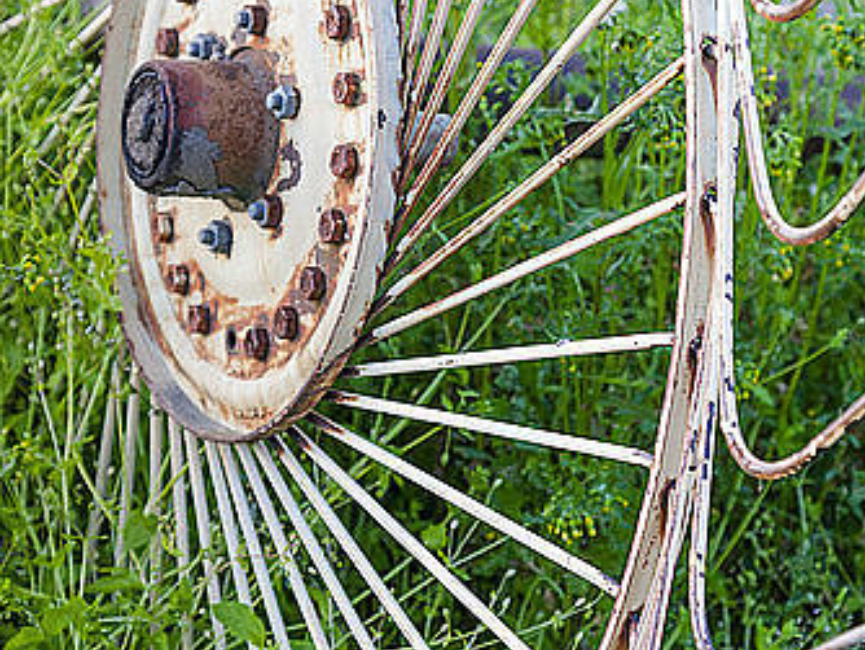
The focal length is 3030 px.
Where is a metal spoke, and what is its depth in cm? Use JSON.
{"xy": [514, 356], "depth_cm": 196.7}
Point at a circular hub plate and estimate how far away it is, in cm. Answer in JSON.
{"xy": [327, 110], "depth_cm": 207.7}
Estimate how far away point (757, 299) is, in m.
2.530
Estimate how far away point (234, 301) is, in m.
2.162
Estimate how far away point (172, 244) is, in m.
2.234
